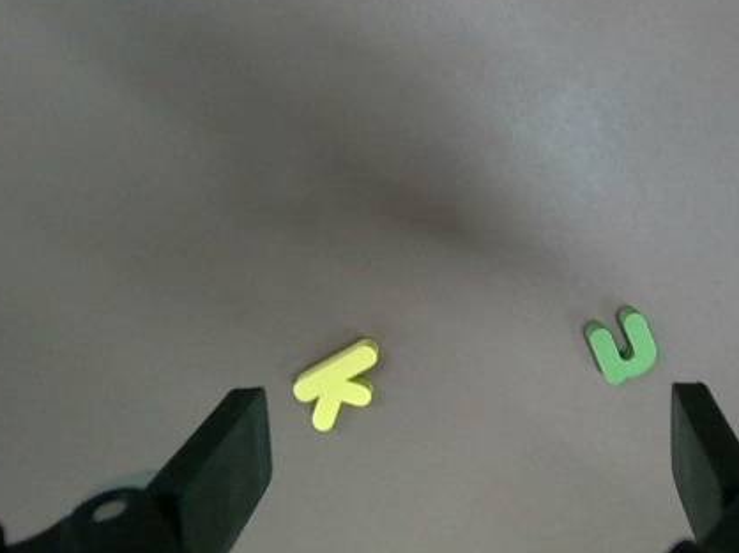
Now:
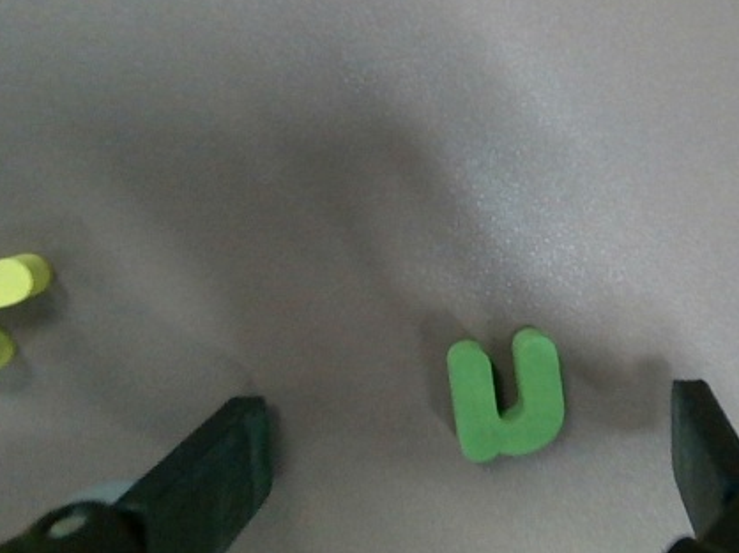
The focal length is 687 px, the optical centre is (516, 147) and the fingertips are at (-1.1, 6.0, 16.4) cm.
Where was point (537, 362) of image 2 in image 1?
[636, 327]
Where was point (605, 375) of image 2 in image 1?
[675, 323]
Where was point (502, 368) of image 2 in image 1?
[618, 332]
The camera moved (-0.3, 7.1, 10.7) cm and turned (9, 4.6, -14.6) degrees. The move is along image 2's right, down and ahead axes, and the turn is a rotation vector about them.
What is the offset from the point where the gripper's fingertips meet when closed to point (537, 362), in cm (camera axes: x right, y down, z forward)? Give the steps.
In image 1: (636, 327)
Lens distortion: small
With the camera's turn undone = (636, 327) rotated by (-9, -4.6, 14.6) degrees = (520, 464)
Shift in y = 464 − 362 = 102 px
Pixels from centre = 464 − 147 = 317 px
Depth = (focal length × move down − pixels from centre × move ahead) ÷ shift = (687 × 7.1 − 317 × 10.7) ÷ 102 = (4877.7 − 3391.9) ÷ 102 = 1485.8 ÷ 102 = 14.6 cm
Right of the camera = (x − centre x) × depth ÷ focal length = (537 − 516) × 14.6 ÷ 687 = 0.4 cm
Down from the camera = (y − centre y) × depth ÷ focal length = (362 − 147) × 14.6 ÷ 687 = 4.6 cm
From the fingertips = (right, down, depth) − fingertips = (0.4, 4.6, 14.6) − (-1.1, 6.0, 16.4) = (1.5, -1.4, -1.8) cm
Between the fingers? maybe
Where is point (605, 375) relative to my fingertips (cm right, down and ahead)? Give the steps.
In image 1: (675, 323)
Lens distortion: small
With the camera's turn undone = (675, 323) rotated by (-9, -4.6, 14.6) degrees = (560, 469)
Shift in y = 469 − 375 = 94 px
Pixels from centre = 469 − 147 = 322 px
Depth = (focal length × move down − pixels from centre × move ahead) ÷ shift = (687 × 7.1 − 322 × 10.7) ÷ 94 = (4877.7 − 3445.4) ÷ 94 = 1432.3 ÷ 94 = 15.2 cm
Right of the camera = (x − centre x) × depth ÷ focal length = (605 − 516) × 15.2 ÷ 687 = 2.0 cm
Down from the camera = (y − centre y) × depth ÷ focal length = (375 − 147) × 15.2 ÷ 687 = 5.0 cm
From the fingertips = (right, down, depth) − fingertips = (2.0, 5.0, 15.2) − (-1.1, 6.0, 16.4) = (3.1, -1.0, -1.2) cm
Between the fingers? maybe
